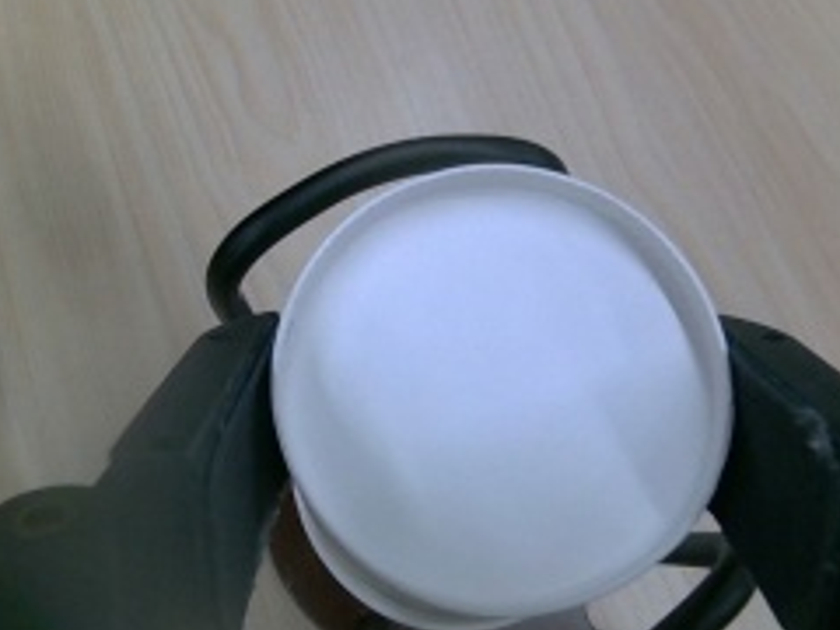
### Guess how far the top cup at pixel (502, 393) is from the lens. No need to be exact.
8 centimeters

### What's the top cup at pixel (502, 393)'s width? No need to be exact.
5 centimeters

